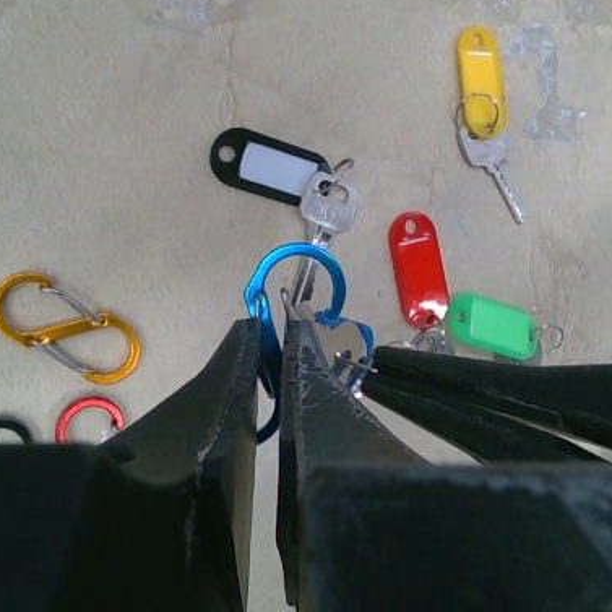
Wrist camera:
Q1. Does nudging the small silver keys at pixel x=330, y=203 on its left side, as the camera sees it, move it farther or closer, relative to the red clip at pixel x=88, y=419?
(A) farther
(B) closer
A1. A

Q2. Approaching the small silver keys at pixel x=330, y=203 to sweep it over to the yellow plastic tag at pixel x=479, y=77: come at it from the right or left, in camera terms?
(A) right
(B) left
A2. B

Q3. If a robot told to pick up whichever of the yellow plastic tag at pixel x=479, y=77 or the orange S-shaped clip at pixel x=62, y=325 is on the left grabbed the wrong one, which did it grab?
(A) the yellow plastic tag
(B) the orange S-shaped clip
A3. A

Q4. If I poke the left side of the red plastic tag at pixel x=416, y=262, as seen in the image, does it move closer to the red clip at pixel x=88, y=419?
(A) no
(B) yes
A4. A

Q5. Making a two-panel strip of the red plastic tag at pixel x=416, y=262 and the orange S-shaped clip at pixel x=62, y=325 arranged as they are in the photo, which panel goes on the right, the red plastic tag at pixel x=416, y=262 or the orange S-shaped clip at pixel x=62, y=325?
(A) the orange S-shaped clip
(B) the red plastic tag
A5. B

